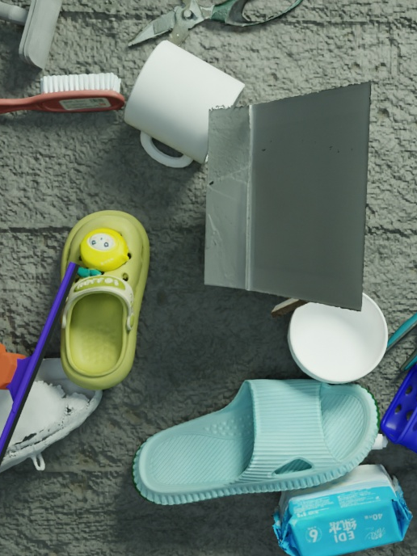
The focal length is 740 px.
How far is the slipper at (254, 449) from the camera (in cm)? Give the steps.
Edge pixels: (135, 454), (377, 422)
Real size parallel to the image plane ≈ 25.9 cm
Size in the image = √((377 - 135)² + (454 - 422)²) = 244 px
Depth = focal length × real size / size in the image = 740 × 25.9 / 244 = 78.5 cm
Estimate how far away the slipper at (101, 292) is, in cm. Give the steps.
Edge pixels: (106, 211), (102, 390)
Real size parallel to the image plane ≈ 18.3 cm
Size in the image = √((106 - 102)² + (390 - 211)²) = 179 px
Depth = focal length × real size / size in the image = 740 × 18.3 / 179 = 75.7 cm
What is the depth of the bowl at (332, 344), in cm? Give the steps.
Edge pixels: (287, 337), (388, 337)
Real size parallel to the image plane ≈ 10.9 cm
Size in the image = 388 - 287 = 101 px
Depth = focal length × real size / size in the image = 740 × 10.9 / 101 = 79.9 cm
